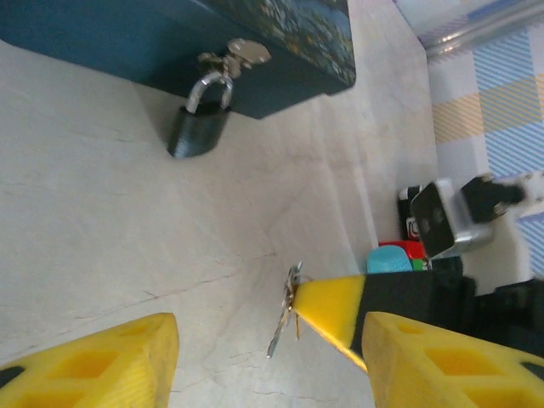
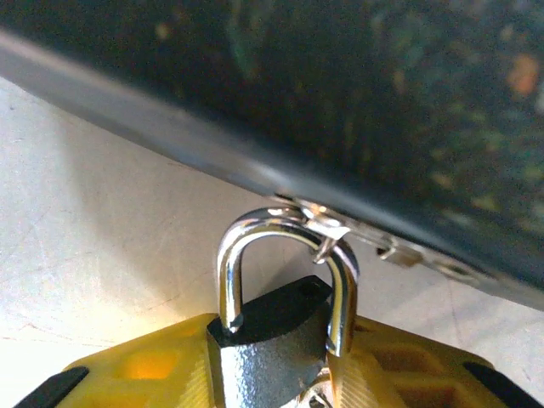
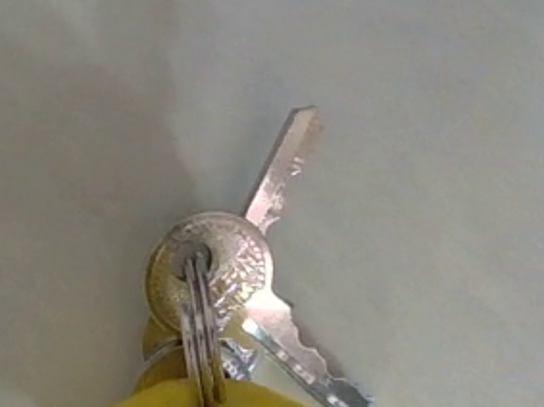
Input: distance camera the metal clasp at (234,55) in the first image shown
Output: The metal clasp at (234,55) in the first image shown sits about 151 millimeters away.
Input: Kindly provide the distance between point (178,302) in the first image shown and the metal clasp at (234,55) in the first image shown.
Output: 127 millimeters
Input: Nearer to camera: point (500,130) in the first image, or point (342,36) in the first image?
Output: Point (342,36) in the first image, it seems.
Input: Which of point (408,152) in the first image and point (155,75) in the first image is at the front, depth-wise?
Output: point (155,75) in the first image
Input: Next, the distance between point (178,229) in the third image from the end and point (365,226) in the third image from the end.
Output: The distance is about 235 millimeters.
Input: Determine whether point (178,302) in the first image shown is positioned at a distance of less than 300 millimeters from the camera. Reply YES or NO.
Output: YES.
